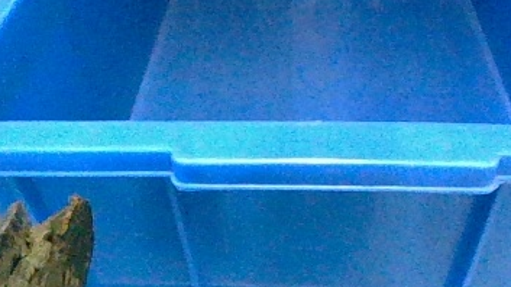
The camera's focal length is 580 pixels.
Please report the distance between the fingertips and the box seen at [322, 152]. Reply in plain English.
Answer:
The gap is 101 mm.
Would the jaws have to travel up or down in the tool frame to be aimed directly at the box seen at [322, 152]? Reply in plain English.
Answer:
The gripper should go down.
